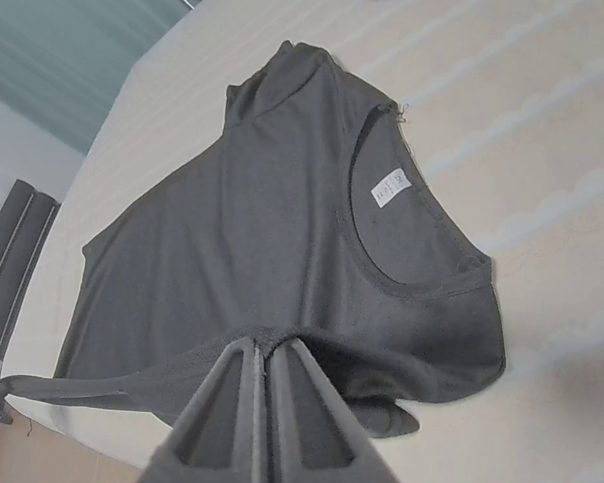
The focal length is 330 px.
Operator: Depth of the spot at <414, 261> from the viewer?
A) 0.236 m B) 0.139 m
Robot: A
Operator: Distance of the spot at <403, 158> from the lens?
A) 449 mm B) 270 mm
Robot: B
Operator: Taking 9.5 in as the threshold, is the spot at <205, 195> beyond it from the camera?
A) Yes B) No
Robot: A
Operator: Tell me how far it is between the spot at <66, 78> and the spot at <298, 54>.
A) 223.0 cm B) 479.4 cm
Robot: A
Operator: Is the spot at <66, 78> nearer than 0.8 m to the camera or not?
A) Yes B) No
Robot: B
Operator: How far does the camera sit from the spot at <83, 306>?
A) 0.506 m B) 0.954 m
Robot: A
